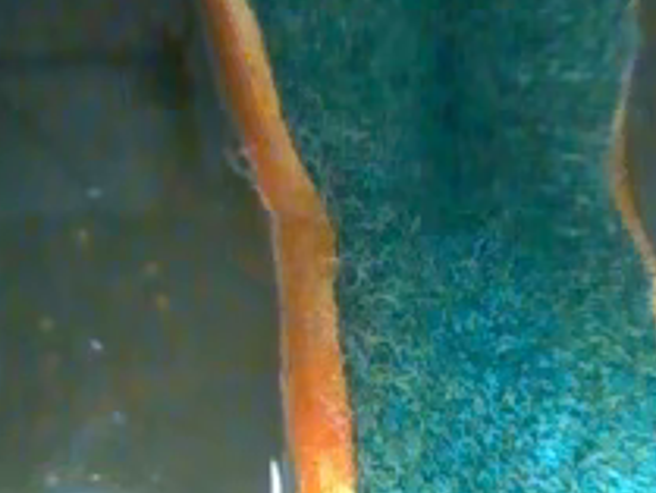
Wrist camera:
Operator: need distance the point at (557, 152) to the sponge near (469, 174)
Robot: 0.011 metres
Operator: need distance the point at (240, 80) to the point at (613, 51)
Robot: 0.044 metres
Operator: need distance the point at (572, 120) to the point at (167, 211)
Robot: 0.058 metres
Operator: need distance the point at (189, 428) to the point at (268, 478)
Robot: 0.014 metres
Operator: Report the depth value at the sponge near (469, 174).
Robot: 0.120 metres
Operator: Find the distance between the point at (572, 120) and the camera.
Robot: 0.118 metres
